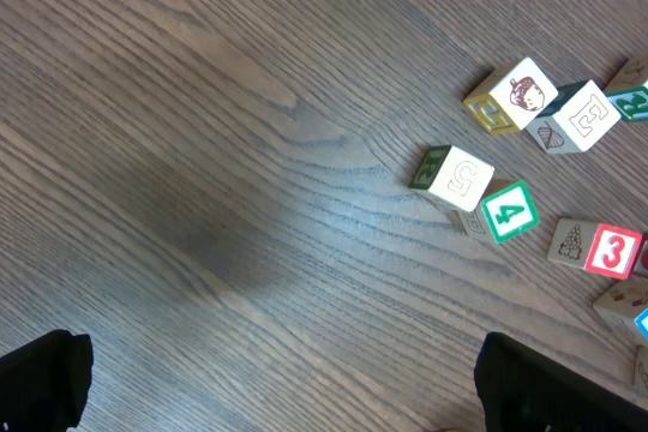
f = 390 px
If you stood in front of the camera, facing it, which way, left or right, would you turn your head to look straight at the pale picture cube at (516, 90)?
left
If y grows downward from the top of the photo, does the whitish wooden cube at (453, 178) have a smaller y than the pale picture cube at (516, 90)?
no
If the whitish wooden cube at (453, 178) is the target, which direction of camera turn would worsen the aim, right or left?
left
